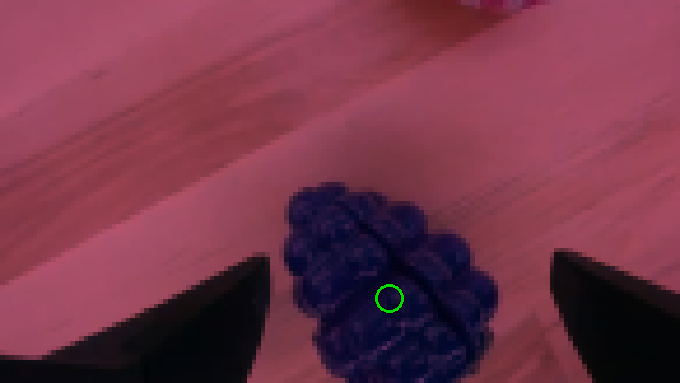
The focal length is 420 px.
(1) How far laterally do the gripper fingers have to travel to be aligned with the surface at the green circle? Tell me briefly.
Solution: Probably 0.5 cm left.
